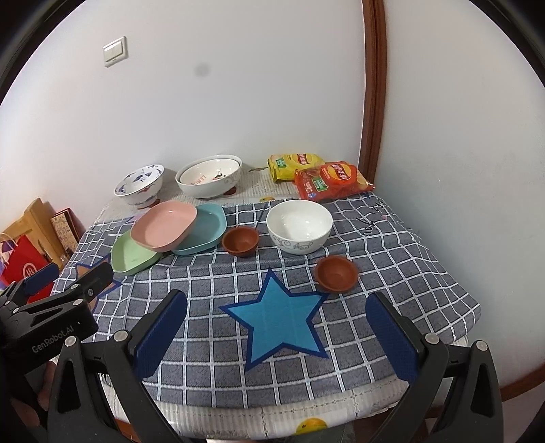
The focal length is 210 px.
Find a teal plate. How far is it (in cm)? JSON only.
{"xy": [204, 232], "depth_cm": 45.6}
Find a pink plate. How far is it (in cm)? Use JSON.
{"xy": [164, 226], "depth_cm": 42.2}
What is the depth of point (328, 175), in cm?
50.6
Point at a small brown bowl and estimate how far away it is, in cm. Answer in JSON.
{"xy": [240, 239], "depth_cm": 41.4}
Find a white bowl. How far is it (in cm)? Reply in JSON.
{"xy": [299, 226], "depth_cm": 42.5}
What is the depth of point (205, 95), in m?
0.51
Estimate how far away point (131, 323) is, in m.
0.28
